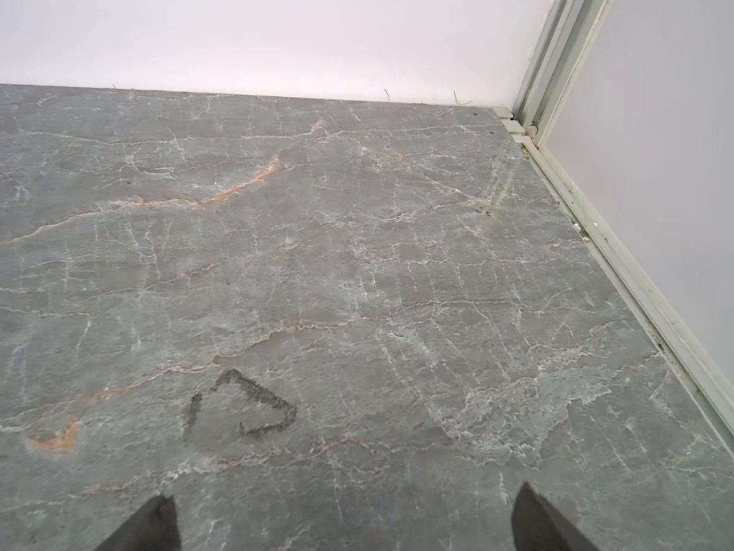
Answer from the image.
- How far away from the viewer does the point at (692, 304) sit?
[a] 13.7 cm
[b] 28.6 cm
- [b]
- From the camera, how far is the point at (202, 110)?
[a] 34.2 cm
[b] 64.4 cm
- [a]
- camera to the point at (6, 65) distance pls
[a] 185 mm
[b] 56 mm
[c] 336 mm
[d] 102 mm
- [c]
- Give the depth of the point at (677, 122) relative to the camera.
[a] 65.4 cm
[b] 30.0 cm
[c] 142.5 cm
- [b]
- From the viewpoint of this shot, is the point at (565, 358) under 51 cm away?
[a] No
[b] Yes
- [b]
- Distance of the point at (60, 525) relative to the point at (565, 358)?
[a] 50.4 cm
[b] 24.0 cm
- [b]
